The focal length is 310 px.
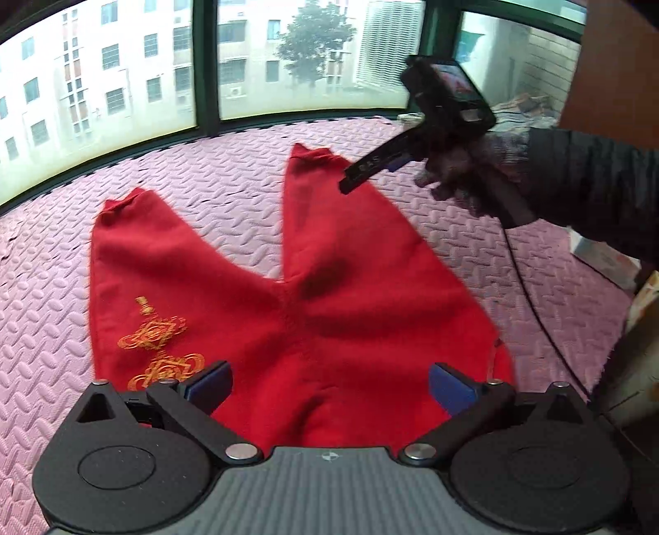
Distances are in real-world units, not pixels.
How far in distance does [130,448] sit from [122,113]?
70.4 cm

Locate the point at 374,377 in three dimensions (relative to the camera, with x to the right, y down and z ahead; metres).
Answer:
(0.029, 0.059, 0.201)

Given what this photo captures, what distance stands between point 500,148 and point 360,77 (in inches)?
25.57

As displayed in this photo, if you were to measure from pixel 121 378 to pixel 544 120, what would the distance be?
806 mm

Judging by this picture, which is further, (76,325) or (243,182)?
(243,182)

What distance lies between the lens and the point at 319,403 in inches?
7.29

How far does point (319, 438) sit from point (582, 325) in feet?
1.05

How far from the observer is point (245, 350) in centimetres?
21.3

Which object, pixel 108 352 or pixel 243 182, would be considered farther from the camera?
pixel 243 182

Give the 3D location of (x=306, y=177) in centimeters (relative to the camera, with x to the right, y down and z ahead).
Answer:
(-3.4, -15.4, 39.8)

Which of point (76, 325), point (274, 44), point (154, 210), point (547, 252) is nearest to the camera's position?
point (76, 325)

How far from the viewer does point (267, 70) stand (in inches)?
22.05

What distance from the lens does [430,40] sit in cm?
62.1

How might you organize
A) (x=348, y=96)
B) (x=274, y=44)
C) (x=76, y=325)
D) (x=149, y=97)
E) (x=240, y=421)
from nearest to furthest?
(x=240, y=421) < (x=76, y=325) < (x=149, y=97) < (x=274, y=44) < (x=348, y=96)

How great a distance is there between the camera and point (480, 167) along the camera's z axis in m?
0.24

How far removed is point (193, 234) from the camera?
11.33 inches

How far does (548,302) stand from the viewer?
29.1 centimetres

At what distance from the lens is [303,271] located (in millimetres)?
247

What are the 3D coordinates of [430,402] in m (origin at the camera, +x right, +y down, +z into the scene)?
(0.068, 0.077, 0.194)

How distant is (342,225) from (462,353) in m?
0.19

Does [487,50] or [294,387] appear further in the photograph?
[487,50]

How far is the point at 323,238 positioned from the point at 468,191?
154 mm

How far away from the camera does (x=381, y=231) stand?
12.97 inches
